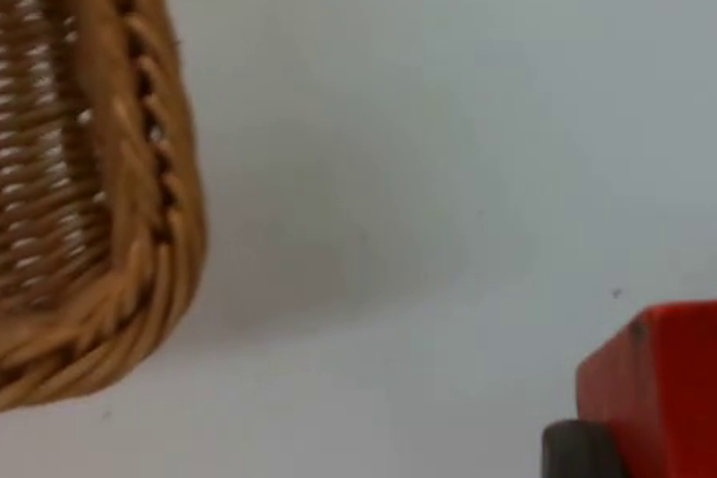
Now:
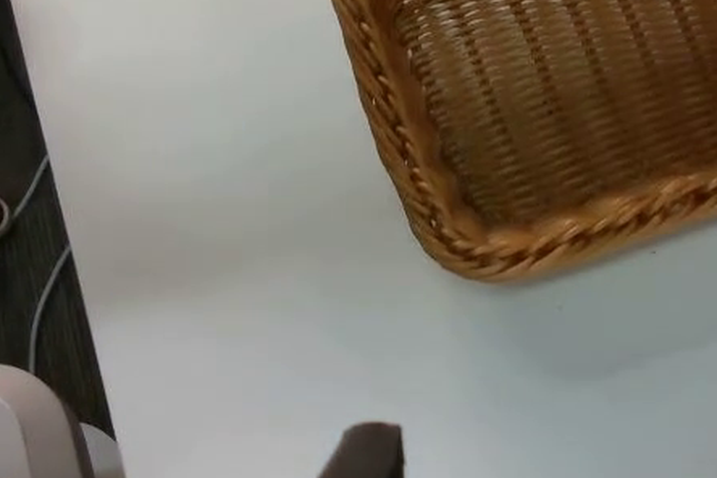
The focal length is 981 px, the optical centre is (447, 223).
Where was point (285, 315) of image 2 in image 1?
out of view
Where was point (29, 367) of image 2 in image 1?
out of view
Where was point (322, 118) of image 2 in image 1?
out of view
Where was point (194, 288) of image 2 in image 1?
out of view
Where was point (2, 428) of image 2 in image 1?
out of view
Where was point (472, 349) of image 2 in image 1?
out of view
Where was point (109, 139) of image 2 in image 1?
out of view
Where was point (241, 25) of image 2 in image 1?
out of view
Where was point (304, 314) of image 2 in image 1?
out of view
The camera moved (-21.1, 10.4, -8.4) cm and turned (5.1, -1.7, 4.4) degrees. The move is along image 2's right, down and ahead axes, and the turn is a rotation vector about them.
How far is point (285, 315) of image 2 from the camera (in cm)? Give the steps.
In image 1: out of view, so can't triangulate
Estimated depth ≈ 44.3 cm
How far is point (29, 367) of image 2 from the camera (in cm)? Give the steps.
In image 1: out of view, so can't triangulate
Estimated depth ≈ 117.9 cm
